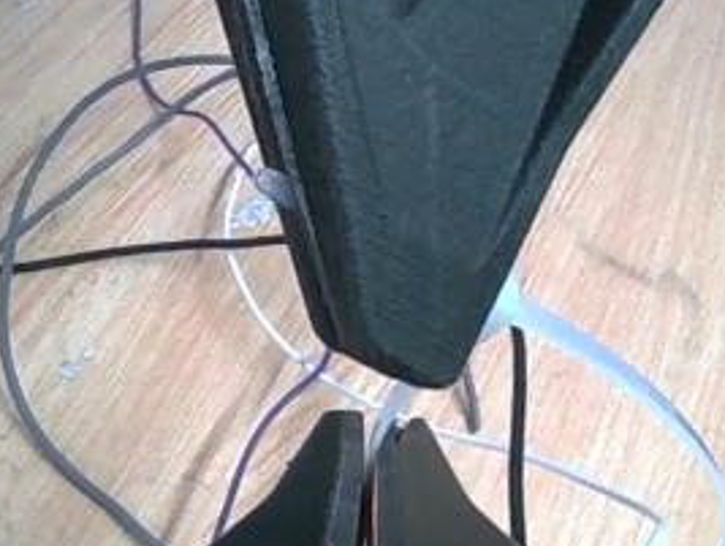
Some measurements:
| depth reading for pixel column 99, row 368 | 11.0 in. |
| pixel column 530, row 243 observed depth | 13.3 in. |
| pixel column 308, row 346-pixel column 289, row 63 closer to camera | Pixel column 289, row 63. |
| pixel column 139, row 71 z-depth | 13.5 in. |
